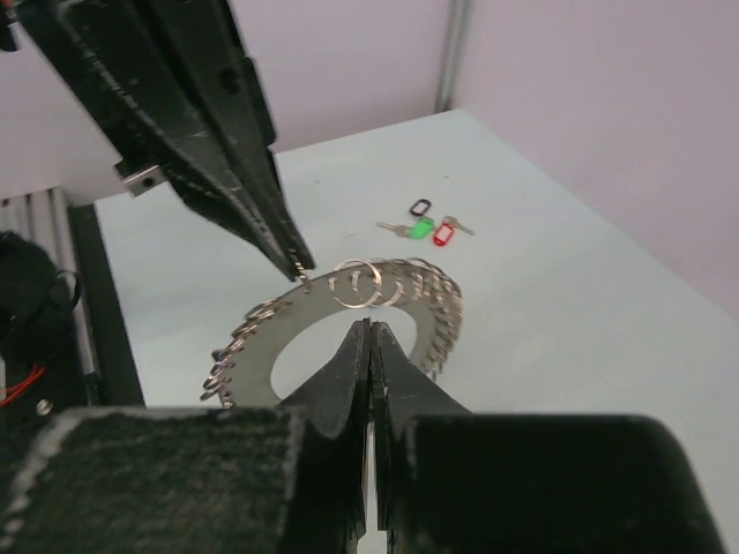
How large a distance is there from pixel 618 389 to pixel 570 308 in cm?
12.0

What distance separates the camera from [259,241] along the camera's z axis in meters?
0.206

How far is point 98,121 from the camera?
7.55 inches

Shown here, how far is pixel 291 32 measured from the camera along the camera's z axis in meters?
0.728

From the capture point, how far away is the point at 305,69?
78.2 cm

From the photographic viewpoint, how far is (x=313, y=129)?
0.873m

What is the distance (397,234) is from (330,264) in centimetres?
11.6

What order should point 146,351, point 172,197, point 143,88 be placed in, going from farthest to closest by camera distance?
1. point 172,197
2. point 146,351
3. point 143,88

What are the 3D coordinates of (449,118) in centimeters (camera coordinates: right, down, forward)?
(15.3, -33.1, 92.0)

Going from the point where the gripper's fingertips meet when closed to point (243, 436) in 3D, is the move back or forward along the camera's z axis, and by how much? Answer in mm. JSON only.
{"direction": "back", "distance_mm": 116}

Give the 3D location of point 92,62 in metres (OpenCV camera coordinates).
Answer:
(-0.101, -0.078, 0.160)

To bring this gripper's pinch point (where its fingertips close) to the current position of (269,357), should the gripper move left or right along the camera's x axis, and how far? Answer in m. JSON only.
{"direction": "left", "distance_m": 0.051}

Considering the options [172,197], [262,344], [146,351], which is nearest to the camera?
[262,344]

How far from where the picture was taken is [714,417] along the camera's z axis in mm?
494

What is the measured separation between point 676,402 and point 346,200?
516 mm

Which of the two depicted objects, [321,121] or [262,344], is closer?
[262,344]

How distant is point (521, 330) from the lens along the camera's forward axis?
1.853ft

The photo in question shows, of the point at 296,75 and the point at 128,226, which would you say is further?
the point at 296,75

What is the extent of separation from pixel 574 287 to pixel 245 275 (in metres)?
0.449

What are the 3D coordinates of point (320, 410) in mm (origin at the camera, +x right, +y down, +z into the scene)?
(-9, 23, 78)

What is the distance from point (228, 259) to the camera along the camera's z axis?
623 mm

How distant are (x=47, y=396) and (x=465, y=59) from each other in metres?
0.870

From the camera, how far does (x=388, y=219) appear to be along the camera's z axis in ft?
2.283

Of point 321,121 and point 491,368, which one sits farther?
point 321,121

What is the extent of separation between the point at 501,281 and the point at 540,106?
34.5 cm

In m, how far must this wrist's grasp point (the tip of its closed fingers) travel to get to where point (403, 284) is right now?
0.090

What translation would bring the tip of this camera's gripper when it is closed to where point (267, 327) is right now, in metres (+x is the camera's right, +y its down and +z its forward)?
(-0.050, 0.006, 0.066)
